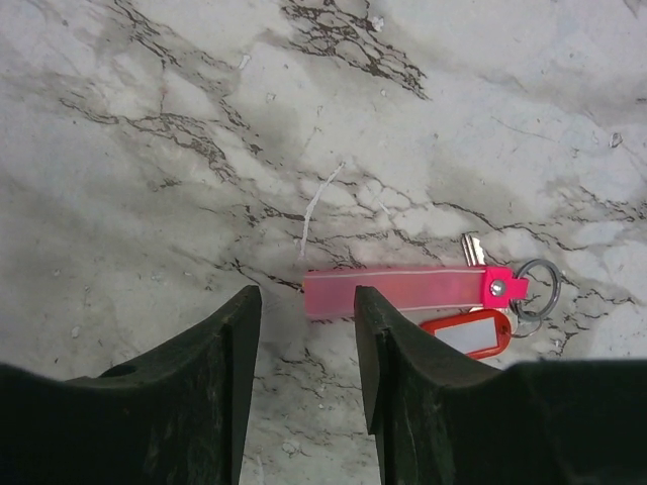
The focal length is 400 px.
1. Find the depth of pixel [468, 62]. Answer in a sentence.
From the lens, pixel [468, 62] is about 17.7 centimetres away.
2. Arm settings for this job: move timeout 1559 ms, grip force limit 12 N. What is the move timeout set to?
The move timeout is set to 1559 ms.
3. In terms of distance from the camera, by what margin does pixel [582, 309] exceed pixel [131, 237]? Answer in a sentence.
The range offset of pixel [582, 309] beyond pixel [131, 237] is 4.3 centimetres.
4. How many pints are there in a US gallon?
Eight pints
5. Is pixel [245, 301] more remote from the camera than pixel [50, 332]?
no
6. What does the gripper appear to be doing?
It seems to be reaching for the pink strap of the keychain, perhaps to pick it up.
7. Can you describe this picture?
Two black gripper fingers reach over a grey and white marbled surface, where a pink strap on a key ring lies with a key and a red tag.
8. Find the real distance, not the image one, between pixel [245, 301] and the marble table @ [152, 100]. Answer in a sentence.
Going straight from pixel [245, 301] to the marble table @ [152, 100] covers 8.9 centimetres.
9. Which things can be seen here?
A pink strap, a metal ring with a key, a red tag with a pale label, a marble-patterned surface and two black gripper fingers.
